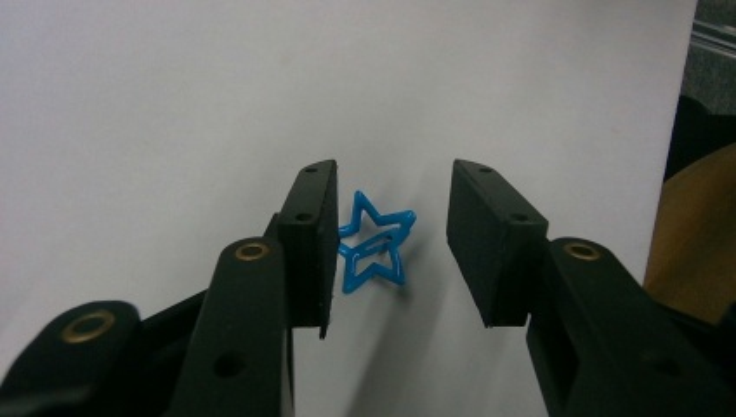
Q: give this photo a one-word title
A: stars
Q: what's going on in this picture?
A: a dark two-fingered gripper is open around a small blue item with star-shaped outlines on a plain pale surface.
Q: What's the camera's distance to the surface at <351, 98>? (in cm)
A: 14.4
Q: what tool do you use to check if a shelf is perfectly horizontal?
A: a spirit level
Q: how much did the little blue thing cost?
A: i can't tell its price from a photo.
